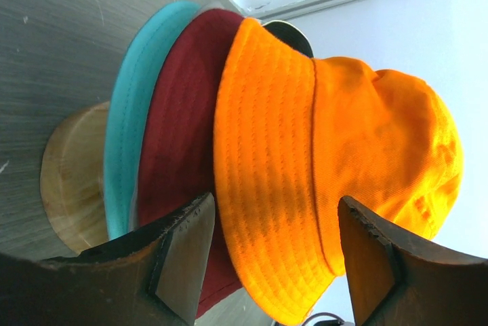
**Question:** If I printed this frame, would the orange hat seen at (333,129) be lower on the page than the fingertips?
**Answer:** no

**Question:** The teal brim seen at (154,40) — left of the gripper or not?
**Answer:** yes

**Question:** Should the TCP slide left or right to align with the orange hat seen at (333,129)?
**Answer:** right

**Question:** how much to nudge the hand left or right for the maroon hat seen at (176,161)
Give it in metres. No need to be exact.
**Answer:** 0.05 metres left

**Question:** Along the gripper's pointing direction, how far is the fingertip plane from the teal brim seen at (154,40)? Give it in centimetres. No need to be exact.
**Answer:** 6 centimetres

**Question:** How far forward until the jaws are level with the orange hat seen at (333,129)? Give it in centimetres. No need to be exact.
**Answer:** 4 centimetres

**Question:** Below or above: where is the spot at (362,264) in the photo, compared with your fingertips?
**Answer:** below

